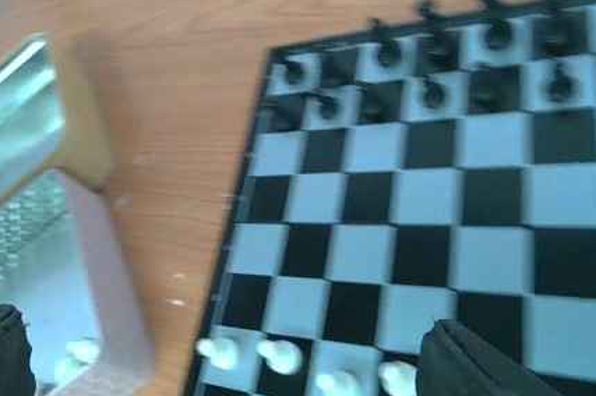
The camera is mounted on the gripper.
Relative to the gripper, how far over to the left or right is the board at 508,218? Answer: 133 mm right
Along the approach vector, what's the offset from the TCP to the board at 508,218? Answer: 146 mm
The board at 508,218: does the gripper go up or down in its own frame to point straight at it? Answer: down
